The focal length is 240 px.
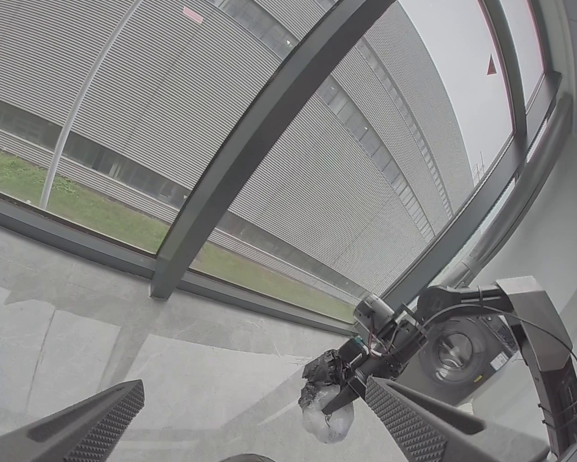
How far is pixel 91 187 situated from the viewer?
0.543 m

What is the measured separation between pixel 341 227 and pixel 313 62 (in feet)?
2.155

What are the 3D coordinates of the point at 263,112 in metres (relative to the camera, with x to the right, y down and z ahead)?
(-0.059, -0.312, 0.594)

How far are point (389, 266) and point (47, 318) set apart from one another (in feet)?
5.150

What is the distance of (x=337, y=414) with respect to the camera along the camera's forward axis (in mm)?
299

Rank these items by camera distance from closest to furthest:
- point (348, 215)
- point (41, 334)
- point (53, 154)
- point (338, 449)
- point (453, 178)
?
point (41, 334) → point (53, 154) → point (338, 449) → point (348, 215) → point (453, 178)

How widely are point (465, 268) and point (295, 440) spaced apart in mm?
1671

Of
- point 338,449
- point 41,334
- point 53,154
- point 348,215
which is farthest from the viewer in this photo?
point 348,215

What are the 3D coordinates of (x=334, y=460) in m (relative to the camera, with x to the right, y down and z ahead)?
(0.183, 0.733, 0.553)

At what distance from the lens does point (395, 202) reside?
3.629 ft

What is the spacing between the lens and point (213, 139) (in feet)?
2.152

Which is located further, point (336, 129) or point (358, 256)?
point (358, 256)

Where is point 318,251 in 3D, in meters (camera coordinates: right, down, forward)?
(0.135, 0.089, 1.051)

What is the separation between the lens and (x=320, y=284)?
1.190m

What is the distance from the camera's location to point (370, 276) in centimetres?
136.5

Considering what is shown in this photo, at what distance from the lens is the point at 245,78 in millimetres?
607

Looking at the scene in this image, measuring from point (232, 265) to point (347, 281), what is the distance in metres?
0.688

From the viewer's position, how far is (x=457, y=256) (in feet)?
5.019

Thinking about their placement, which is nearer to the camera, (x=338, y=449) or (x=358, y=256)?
(x=338, y=449)

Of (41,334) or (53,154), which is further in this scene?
(53,154)

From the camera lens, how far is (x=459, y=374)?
3.736 feet

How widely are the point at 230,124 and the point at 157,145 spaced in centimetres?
21.7

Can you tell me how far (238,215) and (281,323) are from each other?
56.9 centimetres
